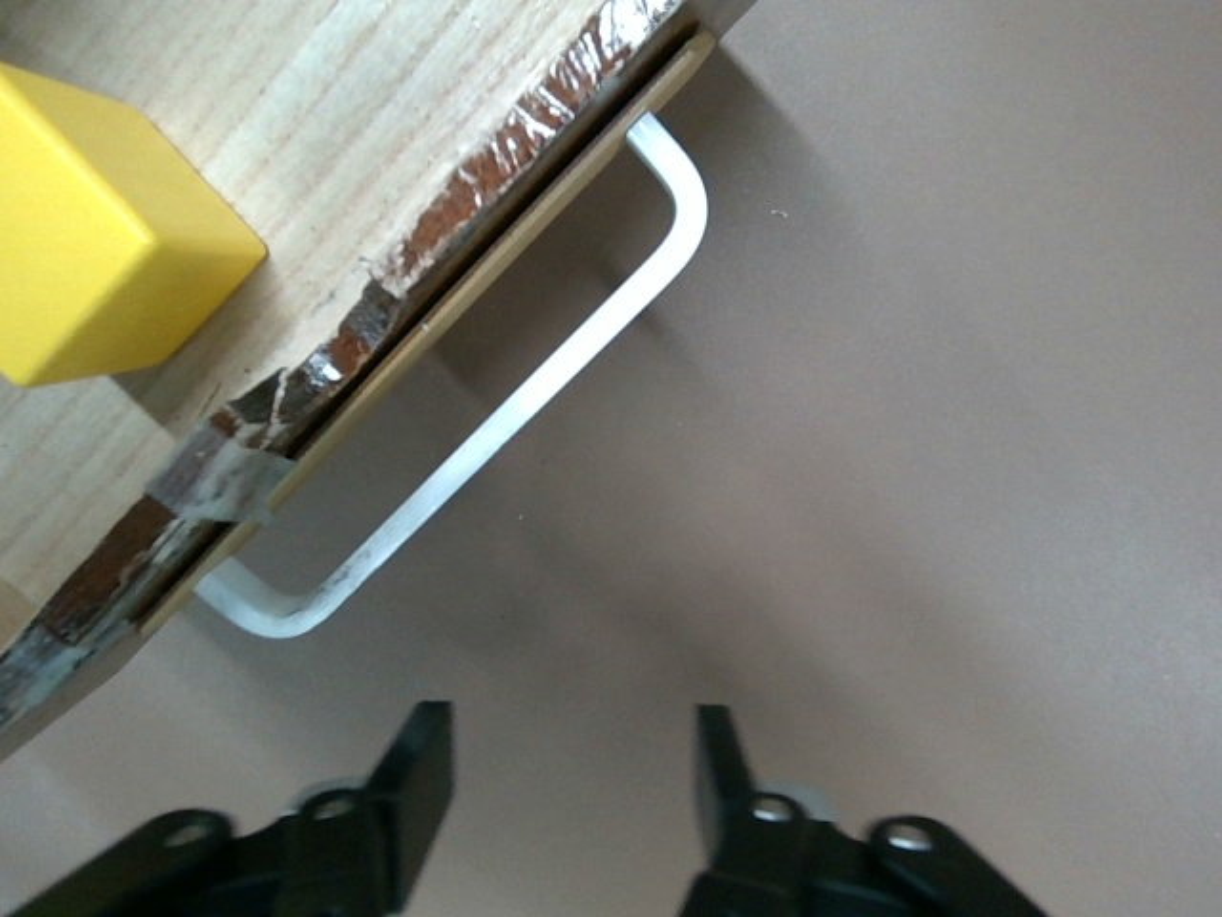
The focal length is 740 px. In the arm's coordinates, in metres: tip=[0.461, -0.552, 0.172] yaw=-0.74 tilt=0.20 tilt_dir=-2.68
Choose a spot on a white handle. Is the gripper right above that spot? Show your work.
White handle: at (480, 447)
Where the gripper would land: (621, 497)
Gap right in the image ≈ -0.025 m
Gap up in the image ≈ 0.060 m
Image right, in the arm's axes = (cos(yaw), sin(yaw)) = (cos(-0.74), sin(-0.74)) = (0.738, -0.674)
Image up, in the arm's axes = (-sin(yaw), cos(yaw)) = (0.674, 0.738)
Move = gap right × image right + gap up × image up = -0.025 × (0.738, -0.674) + 0.060 × (0.674, 0.738) = (0.022, 0.061) m
Target = tip + move = (0.461, -0.552) + (0.022, 0.061) = (0.483, -0.491) m
Length of the move = √(0.022² + 0.061²) = 0.065 m
Lined up (within 0.02 m)? 0.065 ≥ 0.02, so no
